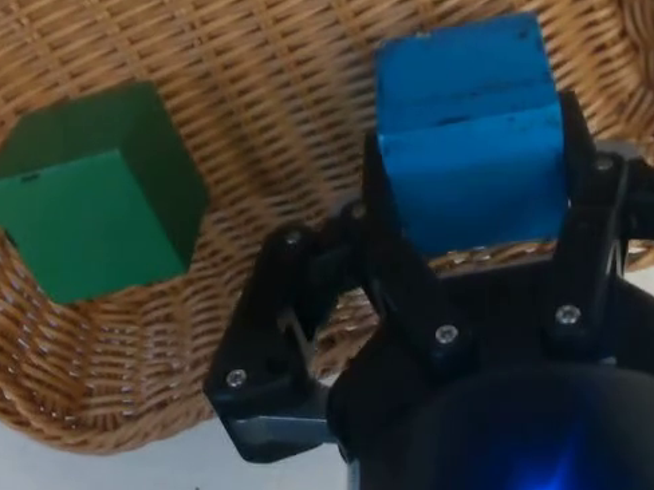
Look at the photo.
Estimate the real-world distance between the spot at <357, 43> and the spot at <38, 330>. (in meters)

0.17

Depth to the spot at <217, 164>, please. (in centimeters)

31

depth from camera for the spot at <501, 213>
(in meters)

0.21

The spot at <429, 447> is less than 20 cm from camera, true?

Yes

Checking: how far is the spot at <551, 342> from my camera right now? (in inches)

5

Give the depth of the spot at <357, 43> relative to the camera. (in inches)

11

